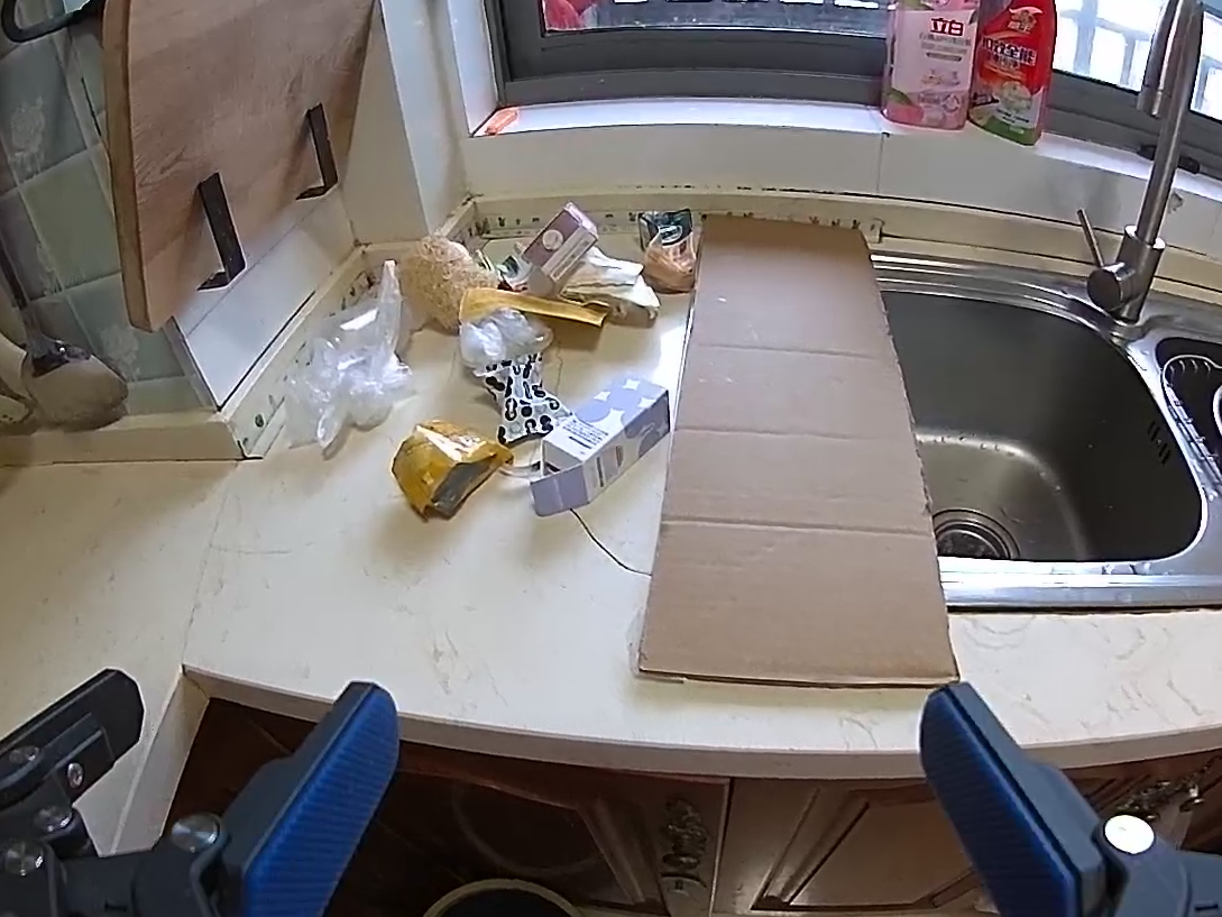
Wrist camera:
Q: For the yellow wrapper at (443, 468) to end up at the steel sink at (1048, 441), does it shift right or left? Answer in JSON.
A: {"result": "right"}
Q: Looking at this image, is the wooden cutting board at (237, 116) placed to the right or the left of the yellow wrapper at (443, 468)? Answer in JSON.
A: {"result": "left"}
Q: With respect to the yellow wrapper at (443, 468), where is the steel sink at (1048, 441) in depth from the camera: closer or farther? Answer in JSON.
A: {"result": "farther"}
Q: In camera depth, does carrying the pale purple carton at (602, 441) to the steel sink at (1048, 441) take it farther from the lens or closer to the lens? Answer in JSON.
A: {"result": "farther"}
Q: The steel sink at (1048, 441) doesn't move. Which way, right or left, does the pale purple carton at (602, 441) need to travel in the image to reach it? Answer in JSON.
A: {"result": "right"}
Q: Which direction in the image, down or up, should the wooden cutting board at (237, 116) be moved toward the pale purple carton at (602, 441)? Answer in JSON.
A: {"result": "down"}
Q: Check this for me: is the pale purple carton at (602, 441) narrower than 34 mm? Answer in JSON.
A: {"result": false}
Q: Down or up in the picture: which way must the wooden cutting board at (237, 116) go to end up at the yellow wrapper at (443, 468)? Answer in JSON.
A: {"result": "down"}
